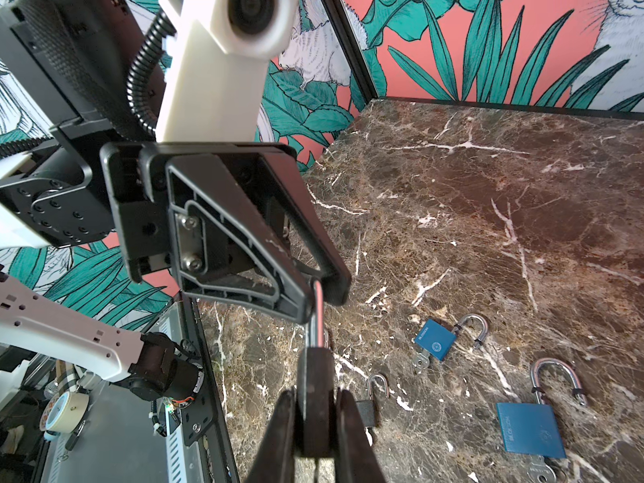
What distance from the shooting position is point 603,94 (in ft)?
1.38

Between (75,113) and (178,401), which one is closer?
(75,113)

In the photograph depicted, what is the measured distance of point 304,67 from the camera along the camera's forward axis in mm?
704

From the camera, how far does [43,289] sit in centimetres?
59.6

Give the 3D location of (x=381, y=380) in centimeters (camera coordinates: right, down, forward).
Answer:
(7.7, 17.1, 35.4)

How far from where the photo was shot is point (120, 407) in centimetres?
60.4

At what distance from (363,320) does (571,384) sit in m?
0.23

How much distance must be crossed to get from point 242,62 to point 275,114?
63.7cm

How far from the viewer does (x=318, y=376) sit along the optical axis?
0.08 m

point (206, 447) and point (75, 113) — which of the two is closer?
point (75, 113)

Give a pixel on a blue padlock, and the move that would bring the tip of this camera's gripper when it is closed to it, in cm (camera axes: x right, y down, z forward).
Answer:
(435, 345), offset (14.2, 6.6, 23.9)

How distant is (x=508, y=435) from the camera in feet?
0.84

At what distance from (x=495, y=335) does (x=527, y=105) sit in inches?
15.96

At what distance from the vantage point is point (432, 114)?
23.67 inches

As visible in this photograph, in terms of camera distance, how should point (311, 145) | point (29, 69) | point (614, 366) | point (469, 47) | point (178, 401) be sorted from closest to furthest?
point (29, 69) → point (614, 366) → point (178, 401) → point (469, 47) → point (311, 145)

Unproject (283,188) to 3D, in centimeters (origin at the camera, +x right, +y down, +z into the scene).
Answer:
(-1.9, -2.3, 12.8)

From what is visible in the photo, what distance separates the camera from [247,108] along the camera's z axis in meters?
0.14

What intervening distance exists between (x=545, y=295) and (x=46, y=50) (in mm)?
456
